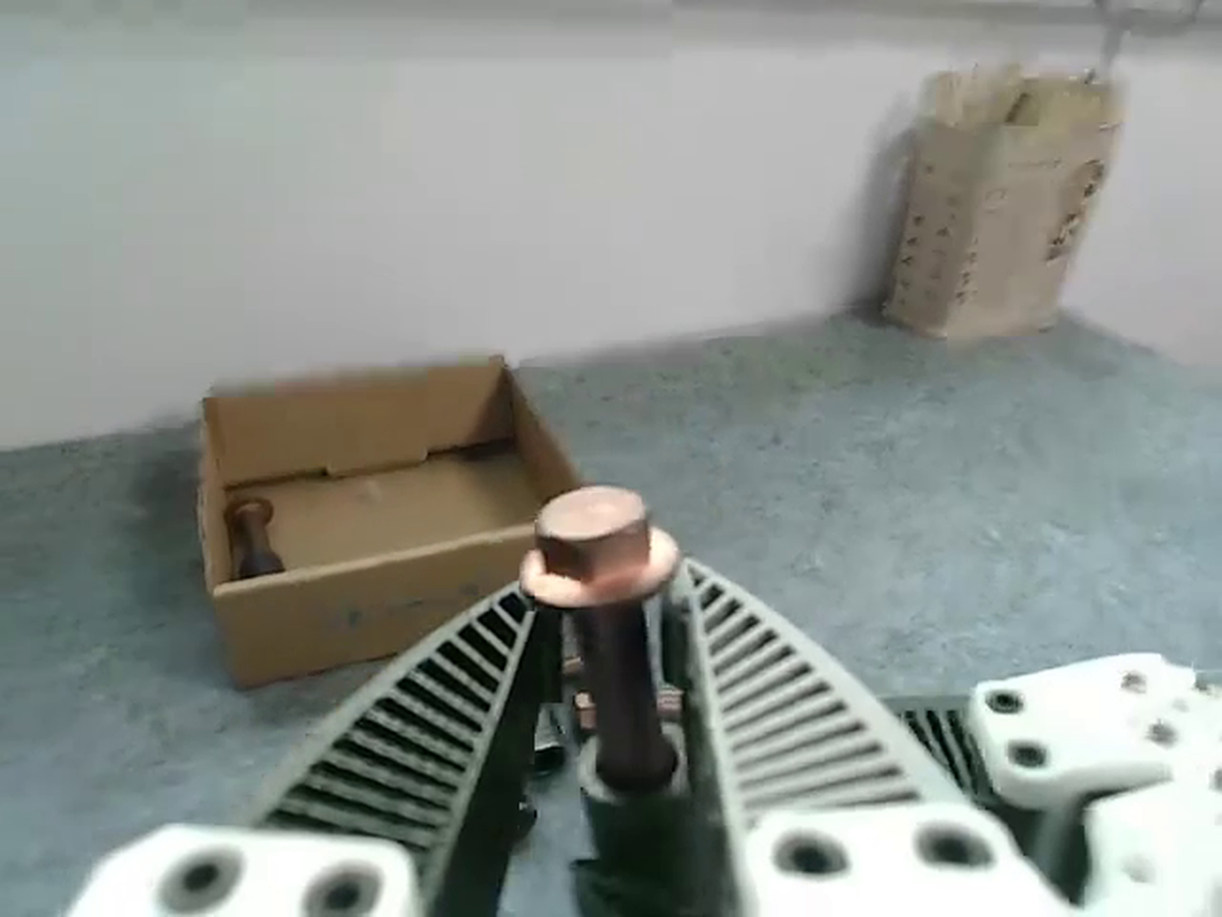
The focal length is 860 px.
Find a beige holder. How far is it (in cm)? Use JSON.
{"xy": [1012, 161], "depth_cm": 58.4}
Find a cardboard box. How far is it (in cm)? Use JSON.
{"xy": [405, 478], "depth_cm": 45.3}
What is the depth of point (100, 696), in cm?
32.5
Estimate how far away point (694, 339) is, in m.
0.635
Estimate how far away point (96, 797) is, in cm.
28.9
